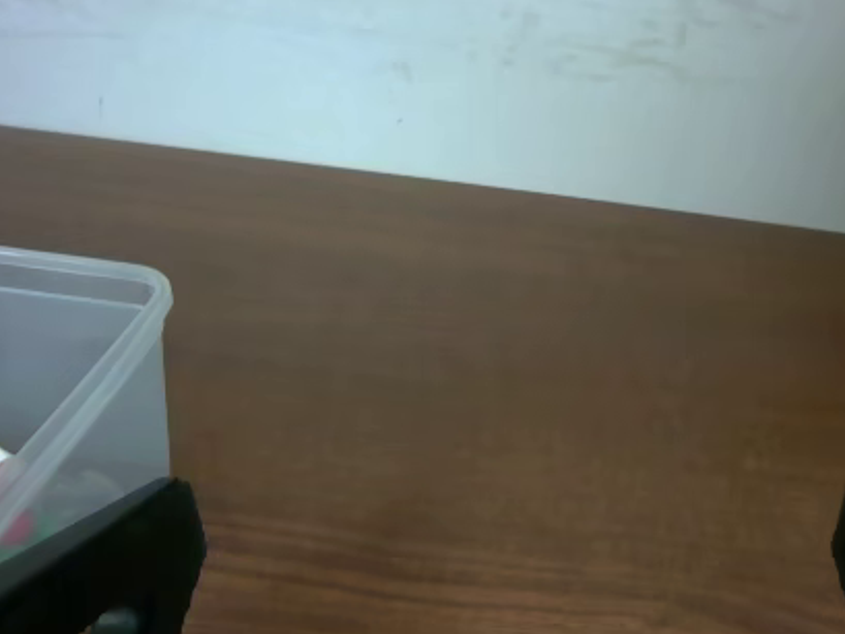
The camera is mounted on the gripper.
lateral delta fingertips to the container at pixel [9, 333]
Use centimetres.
Left: 20.6 cm.
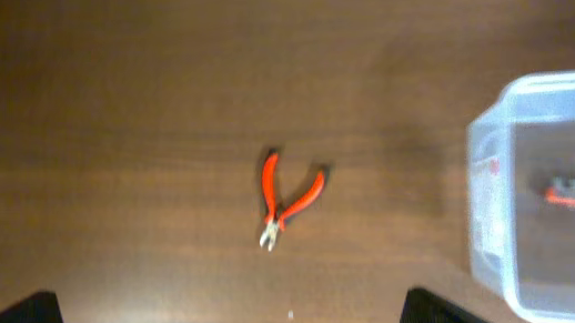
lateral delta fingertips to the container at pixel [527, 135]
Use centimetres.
Right: 29.0 cm.
